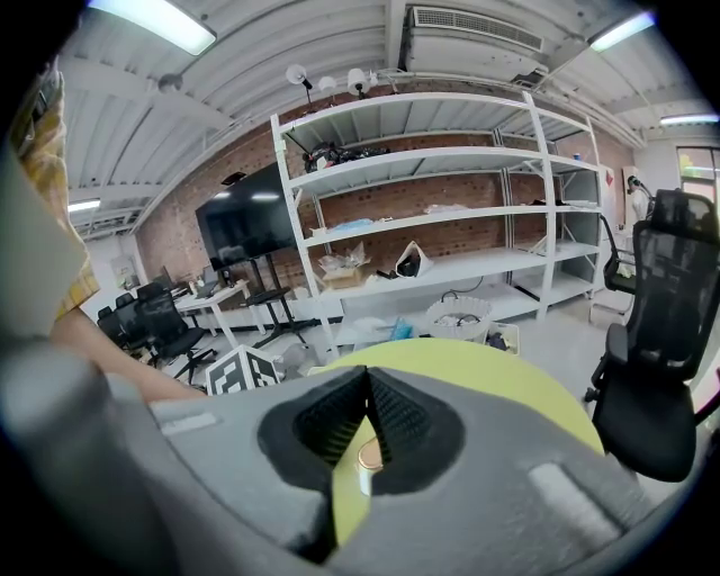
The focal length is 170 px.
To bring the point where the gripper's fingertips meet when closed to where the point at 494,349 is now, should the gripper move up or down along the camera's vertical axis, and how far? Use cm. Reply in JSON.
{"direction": "down", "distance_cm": 10.3}

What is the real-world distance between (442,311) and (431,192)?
3.850 ft

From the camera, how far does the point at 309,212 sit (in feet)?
5.449

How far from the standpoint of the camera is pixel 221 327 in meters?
2.342

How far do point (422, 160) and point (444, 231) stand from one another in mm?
839

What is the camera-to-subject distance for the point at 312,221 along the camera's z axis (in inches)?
66.31

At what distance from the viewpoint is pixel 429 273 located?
1.253 m

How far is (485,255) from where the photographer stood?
140.2cm

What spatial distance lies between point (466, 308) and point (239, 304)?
275.2 cm

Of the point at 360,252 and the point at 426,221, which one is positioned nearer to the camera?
the point at 426,221

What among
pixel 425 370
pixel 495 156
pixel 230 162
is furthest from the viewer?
pixel 230 162

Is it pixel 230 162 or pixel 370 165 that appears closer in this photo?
pixel 370 165

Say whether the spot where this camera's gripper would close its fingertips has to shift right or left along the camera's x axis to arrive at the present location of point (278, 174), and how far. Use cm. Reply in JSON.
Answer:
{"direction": "left", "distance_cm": 67.1}

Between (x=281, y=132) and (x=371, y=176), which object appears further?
(x=371, y=176)

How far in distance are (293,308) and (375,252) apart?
4.199ft

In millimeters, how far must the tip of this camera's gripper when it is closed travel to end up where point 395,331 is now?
1199

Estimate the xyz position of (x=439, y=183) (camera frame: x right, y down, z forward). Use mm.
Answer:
(775, -1000, 1509)

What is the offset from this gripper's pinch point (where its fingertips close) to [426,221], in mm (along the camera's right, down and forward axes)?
(422, -451, 928)

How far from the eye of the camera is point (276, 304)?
6.759 ft

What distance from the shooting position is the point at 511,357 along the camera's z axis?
28.8cm

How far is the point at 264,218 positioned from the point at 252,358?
58.53 inches

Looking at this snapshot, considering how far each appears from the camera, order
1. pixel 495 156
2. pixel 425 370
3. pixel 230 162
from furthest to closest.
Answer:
pixel 230 162 > pixel 495 156 > pixel 425 370

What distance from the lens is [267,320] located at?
219.8 centimetres

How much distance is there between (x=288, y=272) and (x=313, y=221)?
707 millimetres

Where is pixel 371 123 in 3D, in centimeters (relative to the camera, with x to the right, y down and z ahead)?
(7.1, -129.6, 108.7)

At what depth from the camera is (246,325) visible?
2264mm

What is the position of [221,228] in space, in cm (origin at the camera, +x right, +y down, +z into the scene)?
(-142.0, -53.5, 137.6)
